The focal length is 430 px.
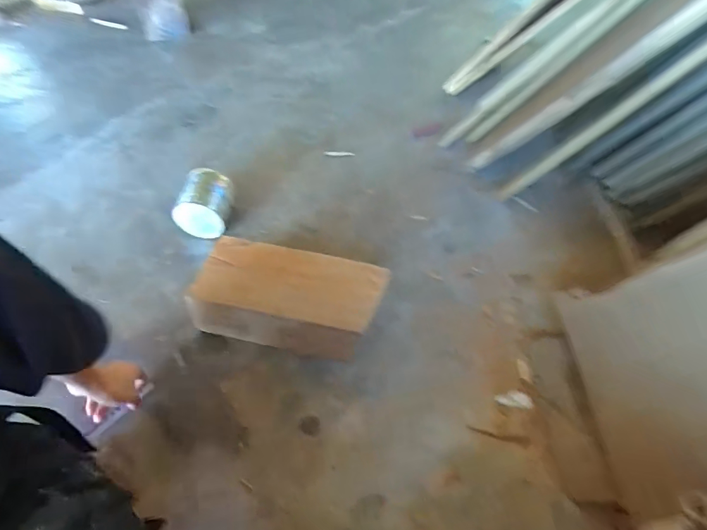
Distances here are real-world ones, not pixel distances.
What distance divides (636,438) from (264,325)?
1.825ft

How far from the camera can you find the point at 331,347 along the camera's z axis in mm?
710

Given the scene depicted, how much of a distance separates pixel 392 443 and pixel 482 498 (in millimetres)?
147

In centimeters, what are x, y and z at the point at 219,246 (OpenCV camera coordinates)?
(-24.8, -3.5, 78.0)

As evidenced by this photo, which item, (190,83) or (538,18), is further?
(190,83)

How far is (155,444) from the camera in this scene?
64.8 centimetres

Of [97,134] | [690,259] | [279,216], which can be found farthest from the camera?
[97,134]

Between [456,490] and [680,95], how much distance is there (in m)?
0.83

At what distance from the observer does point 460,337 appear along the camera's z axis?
78.7 centimetres

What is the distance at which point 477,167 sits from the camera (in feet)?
3.54

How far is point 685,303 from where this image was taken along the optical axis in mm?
557

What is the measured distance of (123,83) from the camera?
4.379ft

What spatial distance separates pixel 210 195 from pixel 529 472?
2.490ft

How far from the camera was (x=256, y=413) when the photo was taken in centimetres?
69.5

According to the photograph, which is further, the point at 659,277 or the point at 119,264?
the point at 119,264

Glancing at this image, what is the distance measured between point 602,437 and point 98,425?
73.5 cm

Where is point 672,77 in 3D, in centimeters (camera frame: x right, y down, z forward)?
(53.4, -31.5, 72.5)

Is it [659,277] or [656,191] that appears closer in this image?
[659,277]

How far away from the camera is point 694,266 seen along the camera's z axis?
1.835 ft

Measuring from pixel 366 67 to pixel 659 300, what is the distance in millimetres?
1103

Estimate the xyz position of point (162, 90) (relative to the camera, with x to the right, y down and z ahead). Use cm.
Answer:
(-59.1, -54.1, 130.6)

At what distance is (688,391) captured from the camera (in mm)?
541

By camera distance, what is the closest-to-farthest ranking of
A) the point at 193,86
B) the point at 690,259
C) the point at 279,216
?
1. the point at 690,259
2. the point at 279,216
3. the point at 193,86
